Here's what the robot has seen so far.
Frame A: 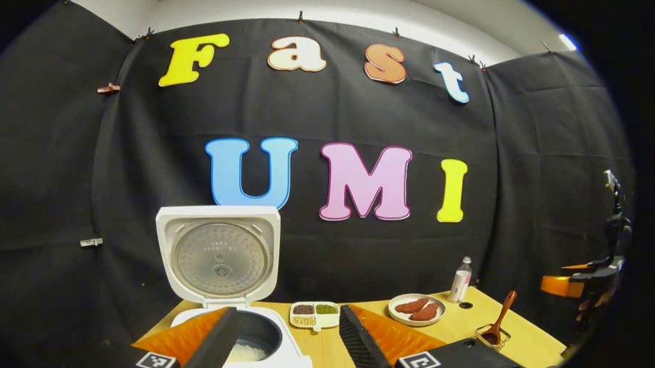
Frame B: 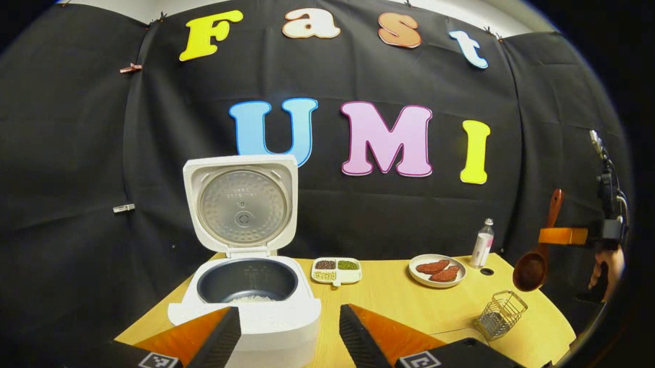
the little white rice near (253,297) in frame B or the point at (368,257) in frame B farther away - the point at (368,257) in frame B
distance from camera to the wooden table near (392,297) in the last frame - 21.0in
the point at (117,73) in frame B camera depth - 22.4in
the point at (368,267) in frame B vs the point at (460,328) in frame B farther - the point at (368,267) in frame B
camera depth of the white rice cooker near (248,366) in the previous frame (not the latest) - 7.8in
